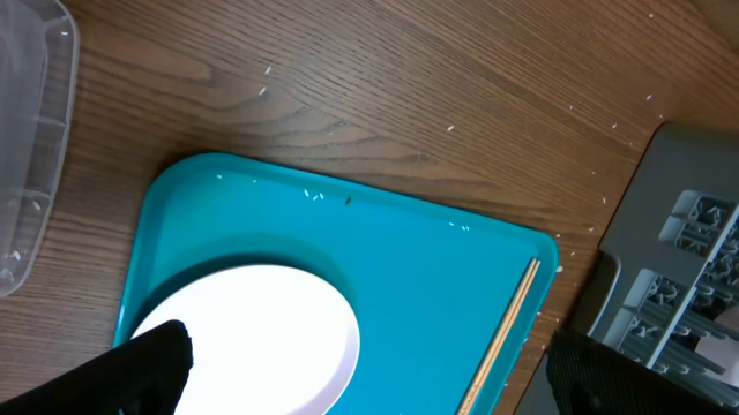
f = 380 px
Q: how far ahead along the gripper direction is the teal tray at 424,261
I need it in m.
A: Approx. 0.233 m.
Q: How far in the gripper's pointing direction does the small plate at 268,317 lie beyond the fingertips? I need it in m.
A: The small plate at 268,317: 0.165 m.
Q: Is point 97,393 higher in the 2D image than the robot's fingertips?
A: No.
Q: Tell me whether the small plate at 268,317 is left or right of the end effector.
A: Should be left.
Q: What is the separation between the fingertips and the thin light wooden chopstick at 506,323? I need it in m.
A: I'd put it at 0.388 m.
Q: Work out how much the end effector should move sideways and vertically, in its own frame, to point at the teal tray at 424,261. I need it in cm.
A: To line the gripper up with the teal tray at 424,261 in its own frame, it should move 5.1 cm right and 13.3 cm down.
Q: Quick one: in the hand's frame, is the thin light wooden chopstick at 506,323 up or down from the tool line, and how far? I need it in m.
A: The gripper should go 0.239 m down.
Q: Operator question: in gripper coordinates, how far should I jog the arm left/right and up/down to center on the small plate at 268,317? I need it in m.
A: The gripper should go 0.084 m left and 0.143 m down.
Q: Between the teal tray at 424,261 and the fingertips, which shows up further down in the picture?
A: In the picture, the fingertips appear further down.
